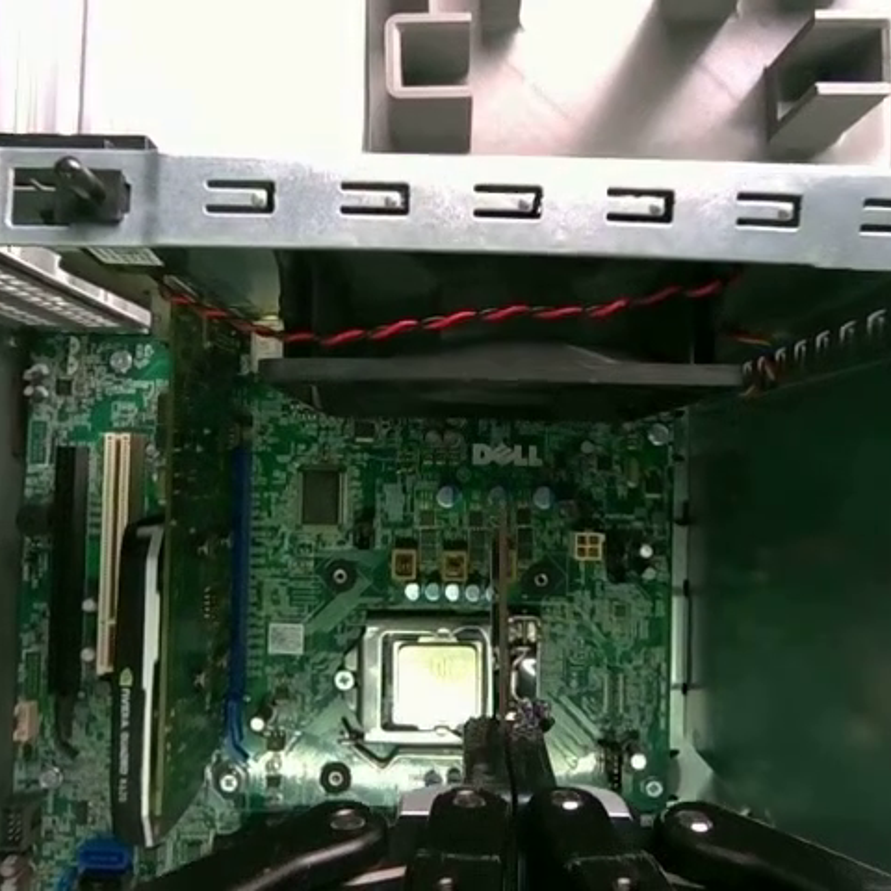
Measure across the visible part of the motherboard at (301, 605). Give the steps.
True size ≈ 24.2 cm
Edges: (21, 602), (669, 610)
Size in pixels = √((669 - 21)² + (610 - 602)²) = 648 px
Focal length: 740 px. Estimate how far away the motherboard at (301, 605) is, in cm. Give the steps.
Distance from the camera = focal length × true size / size in pixels = 740 × 24.2 / 648 = 27.6 cm
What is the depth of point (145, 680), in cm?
20.3
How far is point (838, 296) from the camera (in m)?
0.165
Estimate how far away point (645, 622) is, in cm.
27.7
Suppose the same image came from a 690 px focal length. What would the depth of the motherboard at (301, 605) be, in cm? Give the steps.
Distance from the camera = focal length × true size / size in pixels = 690 × 24.2 / 648 = 25.8 cm
